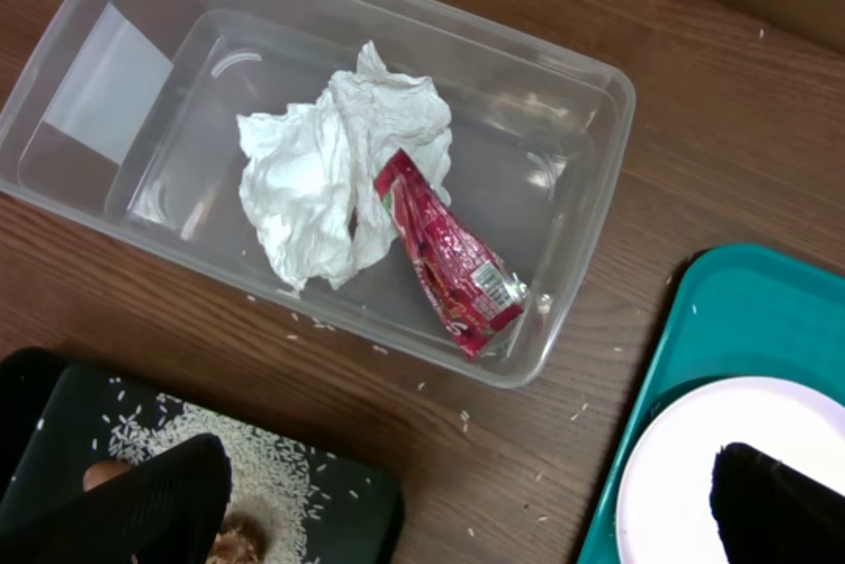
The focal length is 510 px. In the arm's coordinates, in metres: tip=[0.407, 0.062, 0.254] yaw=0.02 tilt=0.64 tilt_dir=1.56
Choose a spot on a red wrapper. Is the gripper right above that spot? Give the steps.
Red wrapper: at (473, 289)
Going straight down, the gripper lands at: (461, 402)
Error right in the picture ~ 0.007 m
Error up in the picture ~ 0.076 m
Picture right, in the arm's axes = (cos(yaw), sin(yaw)) = (cos(0.02), sin(0.02)) = (1.000, 0.020)
Picture up, in the arm's axes = (-sin(yaw), cos(yaw)) = (-0.020, 1.000)
Move = error right * picture right + error up * picture up = 0.007 * (1.000, 0.020) + 0.076 * (-0.020, 1.000) = (0.005, 0.076) m
Goal = tip + move = (0.407, 0.062) + (0.005, 0.076) = (0.412, 0.138) m
Distance to move = sqrt(0.005**2 + 0.076**2) = 0.076 m
Lined up (within 0.02 m)? 0.076 >= 0.02, so no
